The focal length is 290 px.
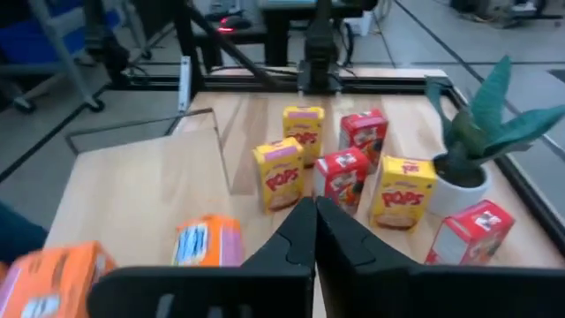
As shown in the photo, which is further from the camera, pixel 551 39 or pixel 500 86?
pixel 551 39

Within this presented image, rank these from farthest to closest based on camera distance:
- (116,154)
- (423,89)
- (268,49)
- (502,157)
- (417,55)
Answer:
(417,55) > (268,49) > (423,89) > (502,157) > (116,154)

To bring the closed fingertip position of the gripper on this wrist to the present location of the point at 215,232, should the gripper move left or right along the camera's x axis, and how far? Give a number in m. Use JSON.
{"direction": "left", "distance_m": 0.045}

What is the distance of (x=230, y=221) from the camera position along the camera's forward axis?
15.1 cm

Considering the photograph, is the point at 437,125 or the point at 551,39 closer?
the point at 437,125

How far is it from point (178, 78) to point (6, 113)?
2.698 m

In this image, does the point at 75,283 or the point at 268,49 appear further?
the point at 268,49

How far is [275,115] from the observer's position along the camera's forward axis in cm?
74.7

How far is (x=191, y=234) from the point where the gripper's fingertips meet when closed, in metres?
0.069

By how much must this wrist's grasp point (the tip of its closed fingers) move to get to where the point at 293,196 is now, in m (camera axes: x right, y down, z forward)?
(0.002, 0.043, 0.388)

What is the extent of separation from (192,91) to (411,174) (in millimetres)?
656

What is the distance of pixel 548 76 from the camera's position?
275.1cm

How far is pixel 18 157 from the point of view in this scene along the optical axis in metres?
2.043

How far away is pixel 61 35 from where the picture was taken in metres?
2.146

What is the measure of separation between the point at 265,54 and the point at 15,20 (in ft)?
8.067

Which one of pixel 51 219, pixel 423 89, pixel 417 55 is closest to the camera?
pixel 423 89

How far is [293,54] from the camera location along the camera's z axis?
1.936m

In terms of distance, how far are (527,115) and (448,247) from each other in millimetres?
228

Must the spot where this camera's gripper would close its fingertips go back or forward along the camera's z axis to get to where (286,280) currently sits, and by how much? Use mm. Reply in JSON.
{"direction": "back", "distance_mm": 75}

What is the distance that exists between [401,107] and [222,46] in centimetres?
50.8

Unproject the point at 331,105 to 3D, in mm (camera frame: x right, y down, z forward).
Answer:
(123, -151, 777)

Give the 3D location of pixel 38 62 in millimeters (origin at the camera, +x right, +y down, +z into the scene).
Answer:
(-2031, -811, 2317)

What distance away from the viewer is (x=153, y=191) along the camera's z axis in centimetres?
34.5

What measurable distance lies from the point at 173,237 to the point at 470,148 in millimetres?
411

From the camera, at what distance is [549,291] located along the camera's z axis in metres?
0.034

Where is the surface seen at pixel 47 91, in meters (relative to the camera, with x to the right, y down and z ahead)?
(-2.415, -0.706, 2.856)

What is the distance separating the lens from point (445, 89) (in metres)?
0.801
